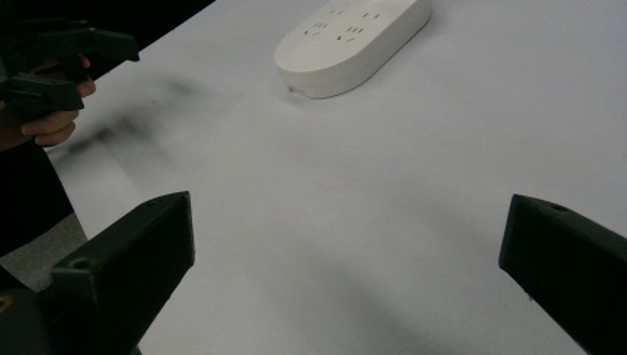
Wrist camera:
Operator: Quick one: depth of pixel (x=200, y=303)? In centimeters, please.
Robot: 20.0
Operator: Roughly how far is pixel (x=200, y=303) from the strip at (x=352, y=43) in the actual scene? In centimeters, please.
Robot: 23.0
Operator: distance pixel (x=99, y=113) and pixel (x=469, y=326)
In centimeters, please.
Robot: 47.4
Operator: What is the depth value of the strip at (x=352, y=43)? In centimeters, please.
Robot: 27.1
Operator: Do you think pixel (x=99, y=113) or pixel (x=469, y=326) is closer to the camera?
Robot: pixel (x=469, y=326)
